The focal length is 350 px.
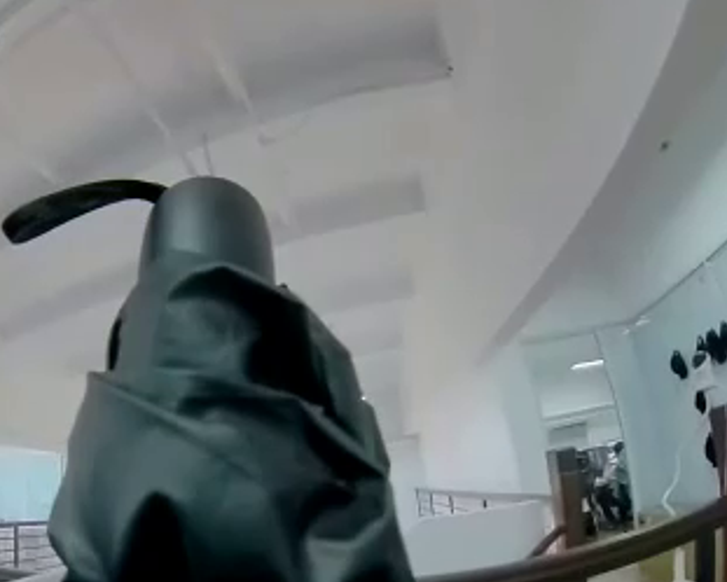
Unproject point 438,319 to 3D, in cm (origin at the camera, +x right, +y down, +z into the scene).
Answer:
(80.8, 28.5, 407.1)

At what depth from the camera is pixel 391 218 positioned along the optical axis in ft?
11.886

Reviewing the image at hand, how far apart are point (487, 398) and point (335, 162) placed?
257.0 centimetres

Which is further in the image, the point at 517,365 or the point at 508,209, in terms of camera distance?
the point at 517,365

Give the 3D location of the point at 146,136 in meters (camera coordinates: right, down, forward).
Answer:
(-1.342, -1.136, 2.104)

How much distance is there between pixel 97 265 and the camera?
2884 millimetres

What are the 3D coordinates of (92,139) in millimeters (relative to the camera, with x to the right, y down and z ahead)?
(-1649, -1145, 1908)

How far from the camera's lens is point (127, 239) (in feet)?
9.169

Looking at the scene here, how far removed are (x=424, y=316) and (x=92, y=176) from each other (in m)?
3.788

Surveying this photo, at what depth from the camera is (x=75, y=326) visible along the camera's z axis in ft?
10.832

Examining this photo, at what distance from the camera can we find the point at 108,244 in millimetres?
2740

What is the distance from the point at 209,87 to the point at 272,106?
41.1 centimetres

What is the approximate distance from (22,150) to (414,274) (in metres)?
4.128

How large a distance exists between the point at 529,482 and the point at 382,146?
301.0 cm

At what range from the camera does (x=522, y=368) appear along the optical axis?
3.442 metres

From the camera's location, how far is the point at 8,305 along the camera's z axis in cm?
266.8

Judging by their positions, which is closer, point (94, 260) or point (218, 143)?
point (218, 143)

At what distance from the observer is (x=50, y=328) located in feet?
10.260

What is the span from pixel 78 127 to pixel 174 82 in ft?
2.244

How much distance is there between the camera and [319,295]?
185.72 inches

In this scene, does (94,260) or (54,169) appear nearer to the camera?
(54,169)
